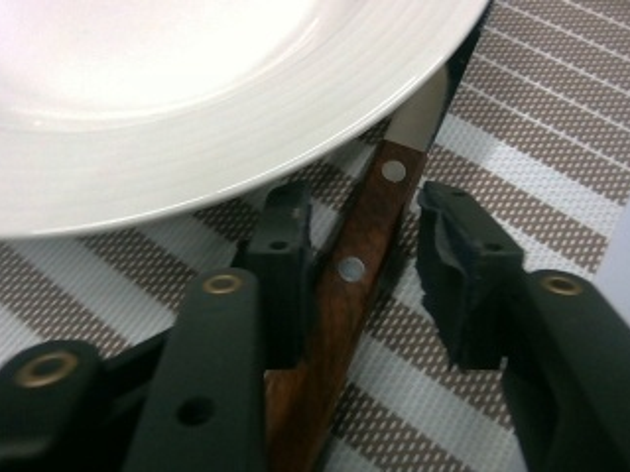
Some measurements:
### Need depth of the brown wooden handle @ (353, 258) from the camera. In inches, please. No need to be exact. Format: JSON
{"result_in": 4}

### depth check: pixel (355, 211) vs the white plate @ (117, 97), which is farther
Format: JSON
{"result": "white plate @ (117, 97)"}

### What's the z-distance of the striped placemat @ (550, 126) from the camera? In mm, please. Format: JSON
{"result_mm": 121}

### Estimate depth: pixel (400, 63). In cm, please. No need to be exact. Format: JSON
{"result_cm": 9}

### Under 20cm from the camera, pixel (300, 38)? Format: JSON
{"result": true}

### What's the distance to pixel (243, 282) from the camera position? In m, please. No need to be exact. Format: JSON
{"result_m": 0.07}

